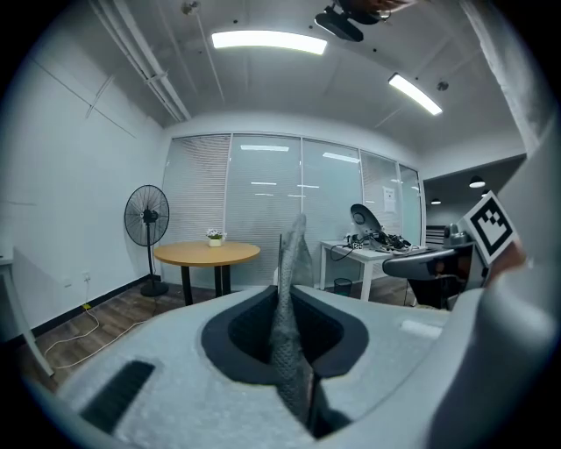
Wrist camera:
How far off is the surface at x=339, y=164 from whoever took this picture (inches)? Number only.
79

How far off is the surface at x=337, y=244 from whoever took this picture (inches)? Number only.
65

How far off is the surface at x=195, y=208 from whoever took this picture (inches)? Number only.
67

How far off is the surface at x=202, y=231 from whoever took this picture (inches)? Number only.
67

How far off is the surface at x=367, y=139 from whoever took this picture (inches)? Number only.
83

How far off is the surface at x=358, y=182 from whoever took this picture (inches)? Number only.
80

